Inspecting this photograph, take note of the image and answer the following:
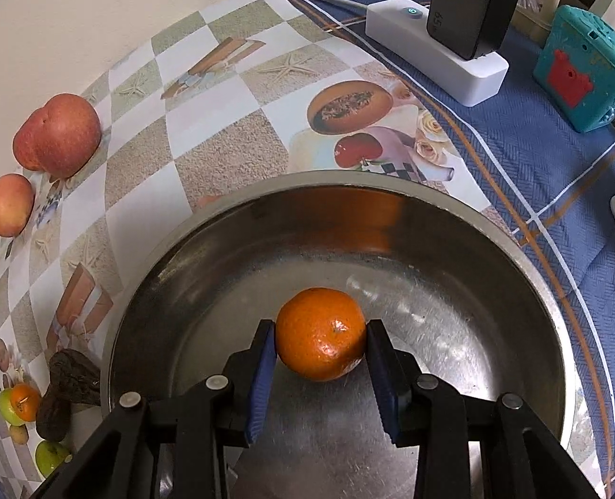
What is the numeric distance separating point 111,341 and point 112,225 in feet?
0.28

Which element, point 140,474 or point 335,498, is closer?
point 140,474

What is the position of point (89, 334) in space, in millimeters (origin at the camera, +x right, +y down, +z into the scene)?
(-154, 59, 156)

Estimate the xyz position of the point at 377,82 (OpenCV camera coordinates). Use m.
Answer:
(0.043, -0.104, 0.156)

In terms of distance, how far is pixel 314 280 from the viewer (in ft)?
0.46

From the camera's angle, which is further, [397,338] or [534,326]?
[397,338]

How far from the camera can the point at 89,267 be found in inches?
6.47

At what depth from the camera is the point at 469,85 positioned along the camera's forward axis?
0.14m

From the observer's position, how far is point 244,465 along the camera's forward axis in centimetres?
12.1

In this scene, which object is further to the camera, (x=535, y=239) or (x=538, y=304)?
(x=535, y=239)

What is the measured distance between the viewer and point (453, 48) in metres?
0.14

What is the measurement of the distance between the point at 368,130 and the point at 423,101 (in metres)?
0.04

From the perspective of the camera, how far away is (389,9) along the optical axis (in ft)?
0.52

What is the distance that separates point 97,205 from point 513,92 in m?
0.32

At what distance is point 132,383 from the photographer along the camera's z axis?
123mm

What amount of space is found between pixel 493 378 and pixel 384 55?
0.23 meters

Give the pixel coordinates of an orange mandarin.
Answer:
(322, 338)

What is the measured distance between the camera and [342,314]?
0.353 feet

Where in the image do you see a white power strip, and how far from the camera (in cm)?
[441,65], 14.9 cm

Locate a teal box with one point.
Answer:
[590, 66]

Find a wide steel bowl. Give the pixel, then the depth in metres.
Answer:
(529, 271), 0.094 metres
